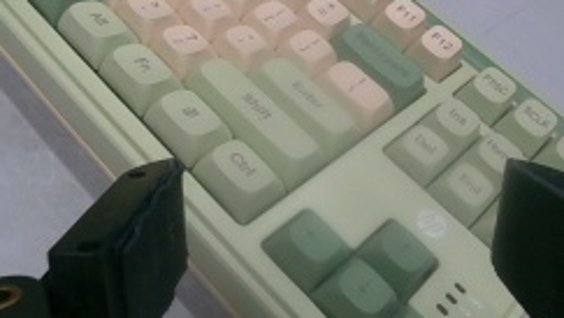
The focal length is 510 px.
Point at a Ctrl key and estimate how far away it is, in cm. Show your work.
Pixel: (235, 172)
Edges: (213, 151), (265, 208)
Size in pixels = √((265 - 213)² + (208 - 151)²) = 77 px
Real size ≈ 2.2 cm
Depth = focal length · real size / size in pixels = 510 · 2.2 / 77 = 14.6 cm
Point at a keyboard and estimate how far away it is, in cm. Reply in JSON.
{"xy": [207, 35], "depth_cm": 17.7}
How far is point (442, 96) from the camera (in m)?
0.194
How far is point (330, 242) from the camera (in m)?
0.139
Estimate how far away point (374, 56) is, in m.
0.186
